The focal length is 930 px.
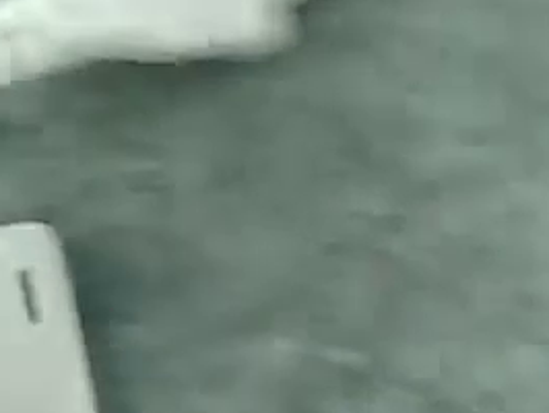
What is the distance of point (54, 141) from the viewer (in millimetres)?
133

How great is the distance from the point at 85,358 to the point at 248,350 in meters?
0.03

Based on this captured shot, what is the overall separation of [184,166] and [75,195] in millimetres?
16

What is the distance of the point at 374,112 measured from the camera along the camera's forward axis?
14.1cm

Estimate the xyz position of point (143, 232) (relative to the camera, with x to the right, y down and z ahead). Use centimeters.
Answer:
(-1.9, 0.4, 13.6)

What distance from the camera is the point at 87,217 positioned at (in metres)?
0.14

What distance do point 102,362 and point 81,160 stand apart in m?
0.03

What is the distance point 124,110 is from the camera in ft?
0.44

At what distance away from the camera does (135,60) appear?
133 millimetres

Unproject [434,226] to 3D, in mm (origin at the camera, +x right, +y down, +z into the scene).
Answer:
(24, 3, 144)

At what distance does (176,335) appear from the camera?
0.14 m

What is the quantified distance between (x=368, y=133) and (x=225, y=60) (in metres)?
0.02

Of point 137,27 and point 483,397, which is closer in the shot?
point 137,27

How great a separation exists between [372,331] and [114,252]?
0.135 ft

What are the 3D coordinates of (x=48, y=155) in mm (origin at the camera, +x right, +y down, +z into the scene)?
(-32, -7, 133)

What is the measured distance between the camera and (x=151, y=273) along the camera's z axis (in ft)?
0.45

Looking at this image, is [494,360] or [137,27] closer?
[137,27]

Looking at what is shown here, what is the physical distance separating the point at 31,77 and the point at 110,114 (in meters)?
0.01

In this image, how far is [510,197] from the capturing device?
0.477ft

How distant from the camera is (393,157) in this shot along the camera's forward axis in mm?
142
